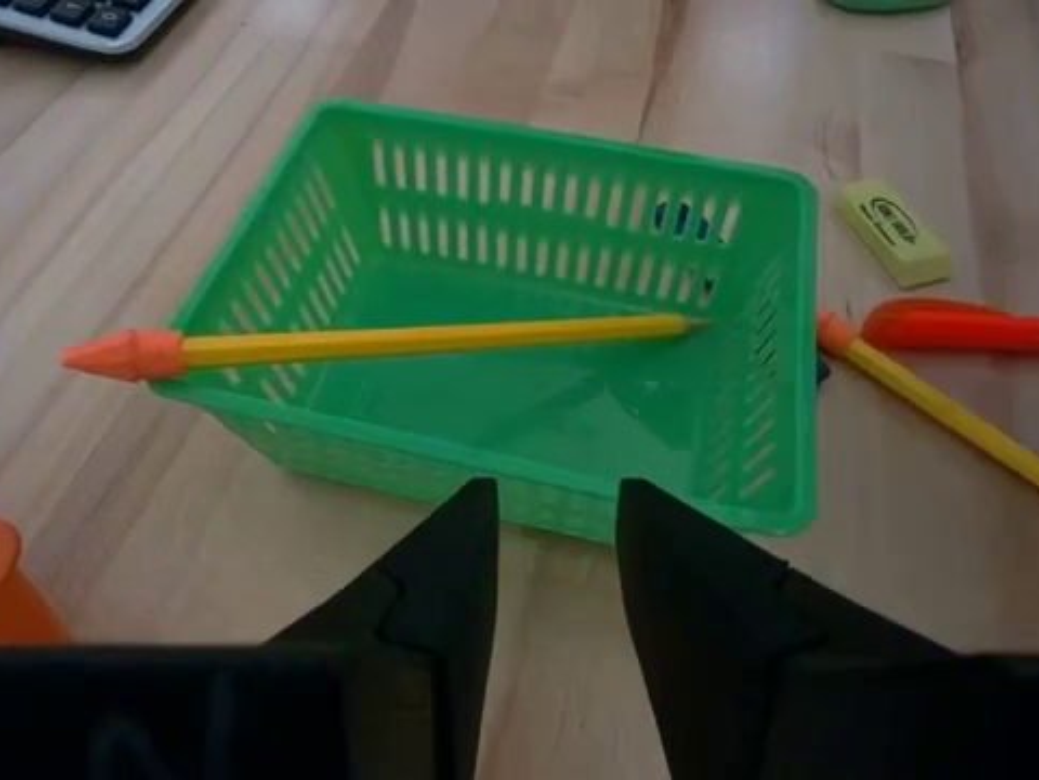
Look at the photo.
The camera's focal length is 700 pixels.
distance from camera to the green tray located at [479, 412]?
A) 4.5 in B) 8.7 in
Answer: B
How far does the yellow eraser located at [890, 228] extend at its longest?
A) 0.7 in B) 2.1 in C) 3.7 in D) 1.2 in
Answer: B
Which one is less deep in the scene, the yellow eraser located at [890, 228] or the yellow pencil located at [414, 343]?
A) the yellow pencil B) the yellow eraser
Answer: A
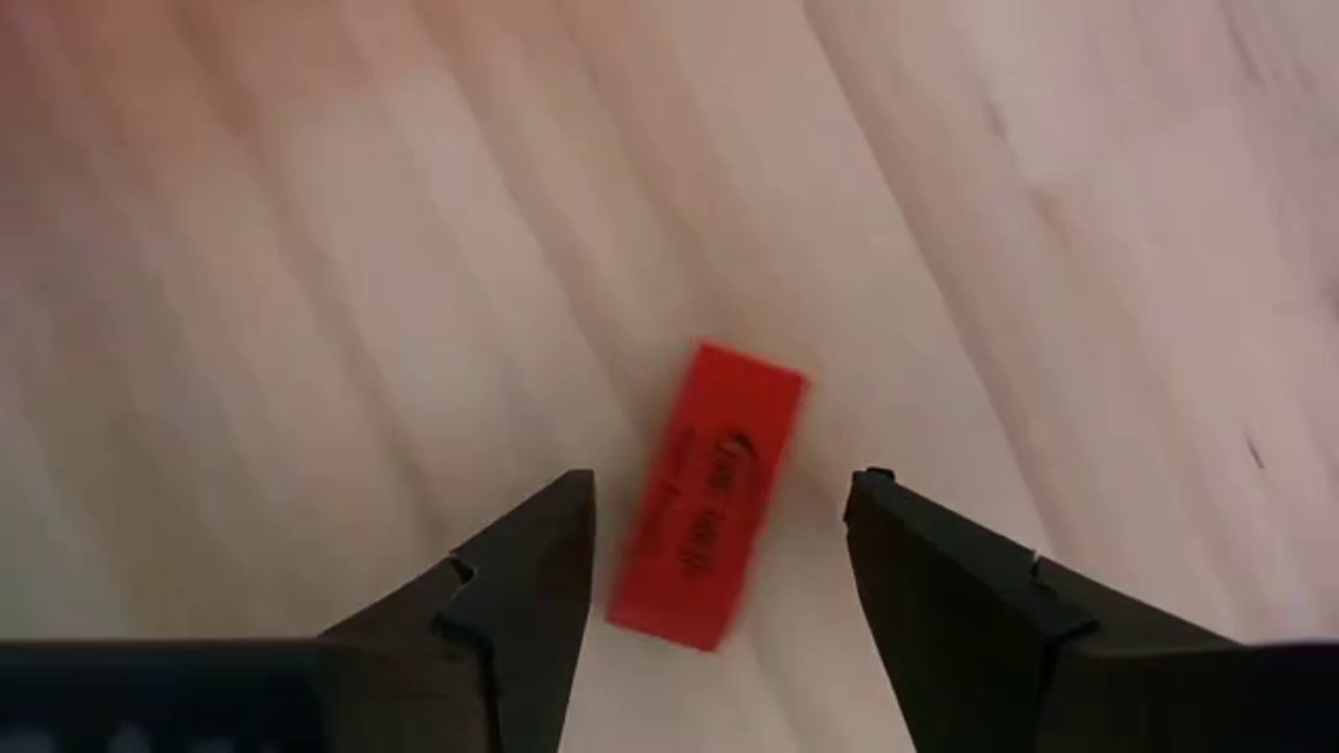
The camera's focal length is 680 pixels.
distance from camera to the flat red eraser located at [712, 496]?
A) 1.7 in B) 2.6 in C) 4.2 in
Answer: C
How far does the flat red eraser located at [712, 496] extend at its longest?
A) 1.8 in B) 1.3 in
Answer: A
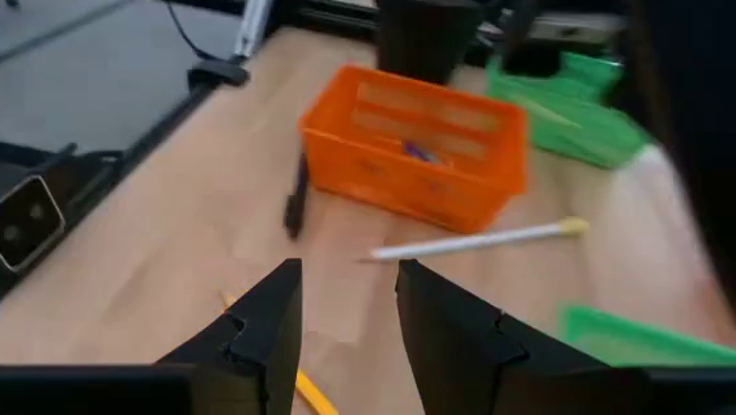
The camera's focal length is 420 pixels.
distance from camera to the orange bin located at [415, 161]?
A) 15.7 in B) 10.4 in
Answer: B
